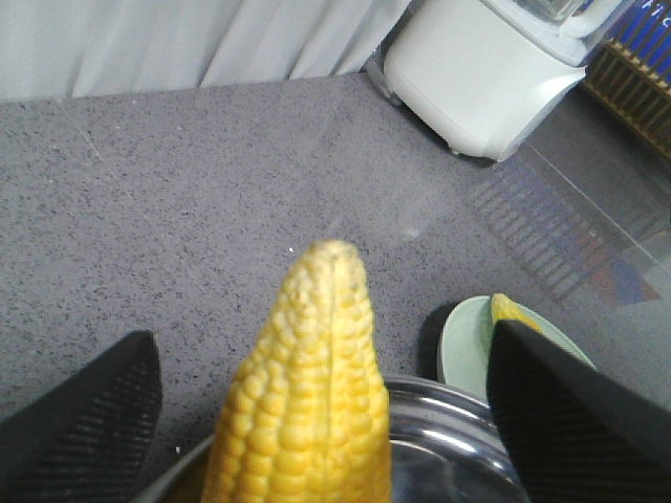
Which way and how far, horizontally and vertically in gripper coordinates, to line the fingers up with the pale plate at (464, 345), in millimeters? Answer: 117 mm right, 167 mm down
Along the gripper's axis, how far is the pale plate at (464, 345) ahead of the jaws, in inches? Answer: 9.8 in
